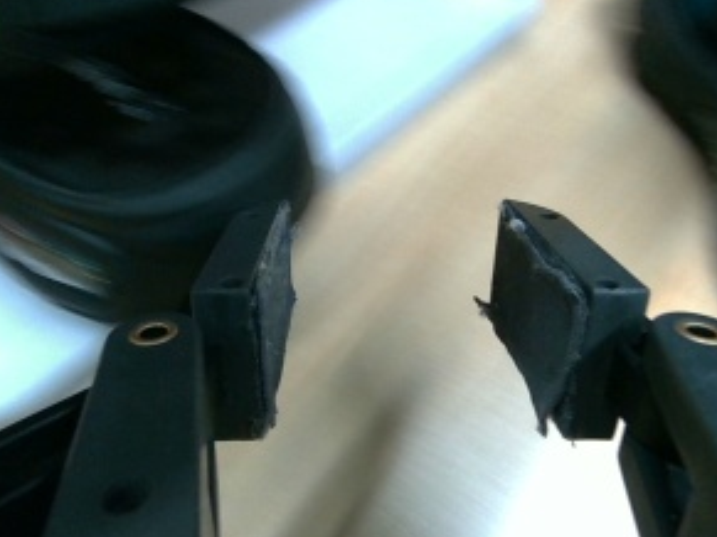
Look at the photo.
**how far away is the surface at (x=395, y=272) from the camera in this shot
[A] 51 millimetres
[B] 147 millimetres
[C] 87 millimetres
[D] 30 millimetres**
[B] 147 millimetres

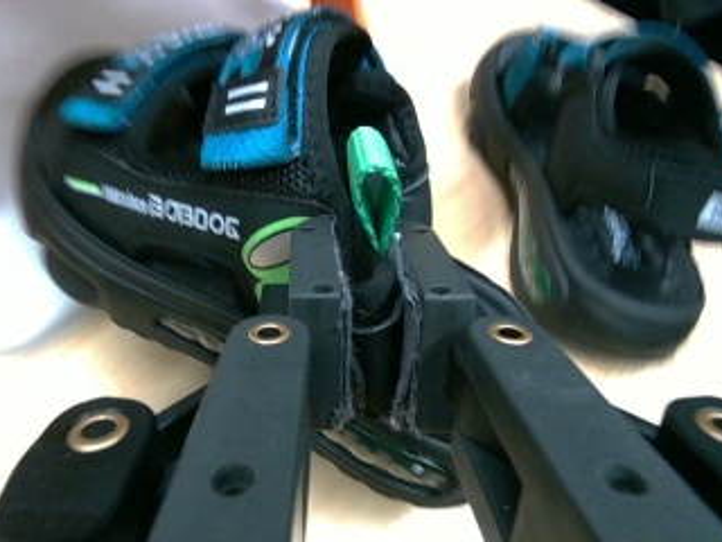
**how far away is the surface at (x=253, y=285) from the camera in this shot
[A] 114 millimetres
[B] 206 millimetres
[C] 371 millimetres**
[A] 114 millimetres

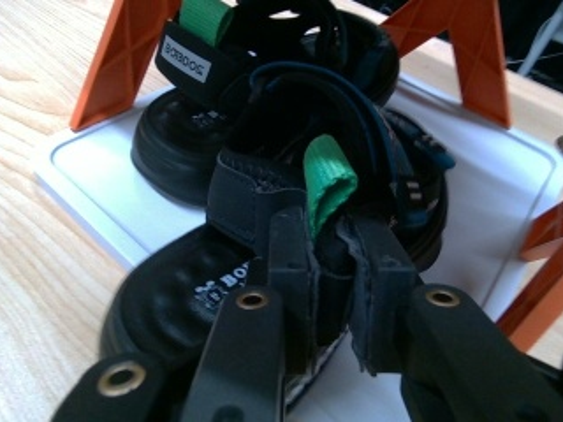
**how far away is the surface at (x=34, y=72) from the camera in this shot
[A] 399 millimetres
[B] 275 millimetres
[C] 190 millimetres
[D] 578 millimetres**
[B] 275 millimetres

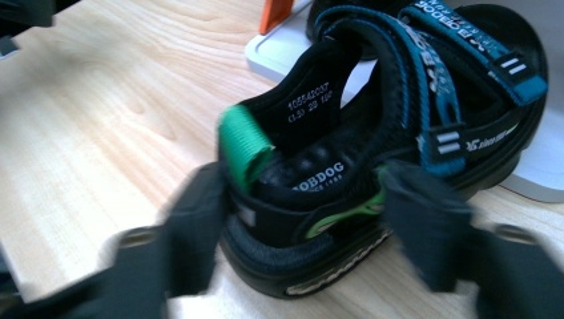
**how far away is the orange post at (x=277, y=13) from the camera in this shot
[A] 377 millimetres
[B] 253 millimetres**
[B] 253 millimetres

